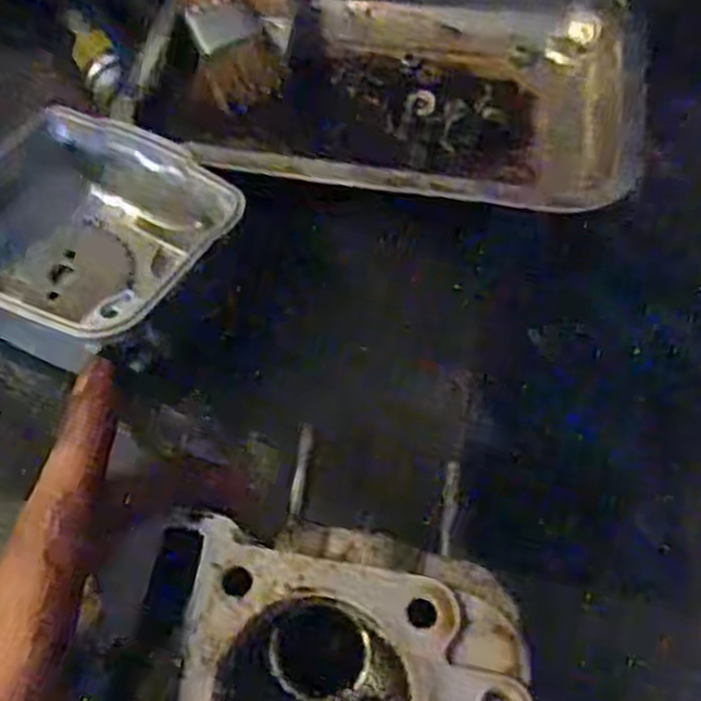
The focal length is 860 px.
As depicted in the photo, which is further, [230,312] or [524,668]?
[230,312]

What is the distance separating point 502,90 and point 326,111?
0.330ft

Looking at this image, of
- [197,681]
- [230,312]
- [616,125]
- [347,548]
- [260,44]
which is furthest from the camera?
[260,44]

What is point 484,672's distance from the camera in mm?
223

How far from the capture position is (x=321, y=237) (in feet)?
1.22

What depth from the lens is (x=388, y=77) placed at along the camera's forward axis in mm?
484

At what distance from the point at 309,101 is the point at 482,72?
0.336ft

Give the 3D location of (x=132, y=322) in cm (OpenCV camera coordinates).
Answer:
(-8.6, -1.1, 33.4)

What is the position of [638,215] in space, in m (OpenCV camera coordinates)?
(0.124, -0.058, 0.381)

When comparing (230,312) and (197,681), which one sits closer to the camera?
(197,681)

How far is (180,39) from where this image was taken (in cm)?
45.3

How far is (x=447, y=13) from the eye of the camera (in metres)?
0.51

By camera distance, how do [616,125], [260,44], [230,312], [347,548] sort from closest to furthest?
1. [347,548]
2. [230,312]
3. [616,125]
4. [260,44]

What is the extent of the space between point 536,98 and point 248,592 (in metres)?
0.35

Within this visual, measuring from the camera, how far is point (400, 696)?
8.60 inches

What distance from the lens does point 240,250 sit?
357mm

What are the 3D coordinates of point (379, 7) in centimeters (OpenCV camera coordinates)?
(1.7, -20.5, 51.6)

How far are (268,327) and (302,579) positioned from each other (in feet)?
0.50

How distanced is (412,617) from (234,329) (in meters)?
0.16

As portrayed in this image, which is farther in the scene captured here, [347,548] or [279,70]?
[279,70]

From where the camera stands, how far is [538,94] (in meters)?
0.48

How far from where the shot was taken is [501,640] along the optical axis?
22.8 cm

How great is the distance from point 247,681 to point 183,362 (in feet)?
0.51
